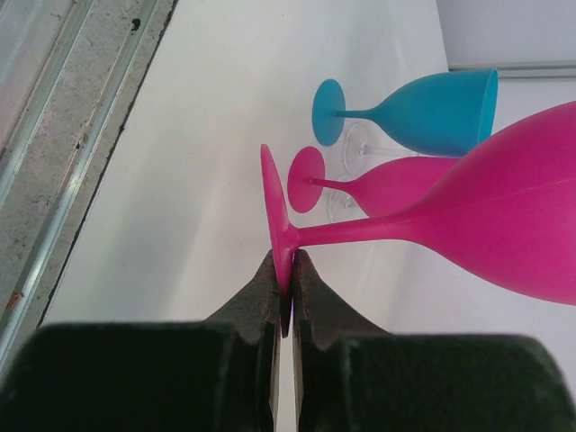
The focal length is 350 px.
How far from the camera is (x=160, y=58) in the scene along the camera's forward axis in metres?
0.22

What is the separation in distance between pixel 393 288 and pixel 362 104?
455mm

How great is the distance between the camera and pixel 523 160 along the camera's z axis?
124 millimetres

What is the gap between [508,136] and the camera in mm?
135

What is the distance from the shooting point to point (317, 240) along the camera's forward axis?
0.465ft

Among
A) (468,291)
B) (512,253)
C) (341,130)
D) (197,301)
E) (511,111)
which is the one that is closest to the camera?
(512,253)

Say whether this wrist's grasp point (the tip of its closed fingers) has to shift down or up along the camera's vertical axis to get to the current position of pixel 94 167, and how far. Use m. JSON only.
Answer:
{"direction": "up", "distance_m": 0.045}

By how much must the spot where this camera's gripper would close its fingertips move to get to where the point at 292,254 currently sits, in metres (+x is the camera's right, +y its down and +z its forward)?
(0.002, -0.002, -0.017)

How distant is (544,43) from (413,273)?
55.7 centimetres

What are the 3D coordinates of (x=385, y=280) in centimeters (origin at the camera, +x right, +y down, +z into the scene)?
(19.3, 13.1, 71.5)

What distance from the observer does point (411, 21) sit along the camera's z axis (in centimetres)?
56.2

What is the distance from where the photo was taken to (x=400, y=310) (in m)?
0.80

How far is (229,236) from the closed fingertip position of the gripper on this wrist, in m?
0.17

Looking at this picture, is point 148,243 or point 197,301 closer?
point 148,243

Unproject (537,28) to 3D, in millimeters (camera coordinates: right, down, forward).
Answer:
(496, -377, 699)

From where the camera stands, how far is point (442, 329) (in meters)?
0.75

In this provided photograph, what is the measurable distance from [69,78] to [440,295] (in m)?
0.78

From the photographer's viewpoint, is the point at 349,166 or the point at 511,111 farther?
the point at 511,111

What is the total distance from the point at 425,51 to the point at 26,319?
0.70 meters

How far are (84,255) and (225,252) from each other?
0.12 metres

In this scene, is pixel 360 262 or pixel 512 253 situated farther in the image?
pixel 360 262

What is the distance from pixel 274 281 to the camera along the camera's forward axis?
10.6 cm

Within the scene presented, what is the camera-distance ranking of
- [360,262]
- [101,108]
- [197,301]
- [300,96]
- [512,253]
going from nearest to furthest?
[512,253] < [101,108] < [197,301] < [300,96] < [360,262]

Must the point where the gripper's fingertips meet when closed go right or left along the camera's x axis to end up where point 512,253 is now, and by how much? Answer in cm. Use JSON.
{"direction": "right", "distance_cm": 8.1}

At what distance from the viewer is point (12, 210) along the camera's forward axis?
0.17 meters

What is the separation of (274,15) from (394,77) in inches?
12.05

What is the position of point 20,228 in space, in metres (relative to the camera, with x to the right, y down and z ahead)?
(-0.138, 0.006, 0.178)
